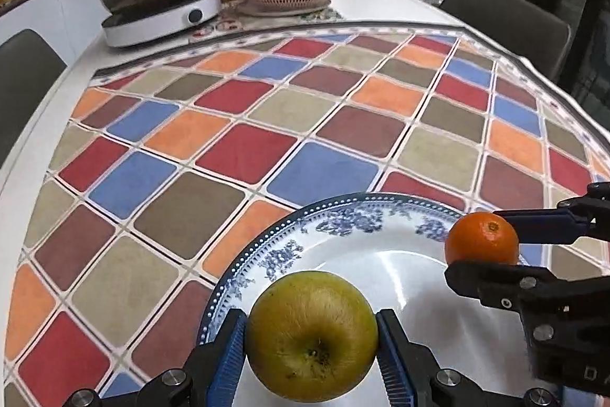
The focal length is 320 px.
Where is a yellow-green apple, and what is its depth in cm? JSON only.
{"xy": [312, 336], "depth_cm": 9.4}
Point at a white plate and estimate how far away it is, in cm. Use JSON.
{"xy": [419, 276], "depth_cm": 19.1}
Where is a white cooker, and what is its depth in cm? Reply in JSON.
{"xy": [161, 19], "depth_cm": 41.3}
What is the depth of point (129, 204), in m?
0.23
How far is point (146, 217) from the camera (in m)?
0.23
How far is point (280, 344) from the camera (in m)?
0.09
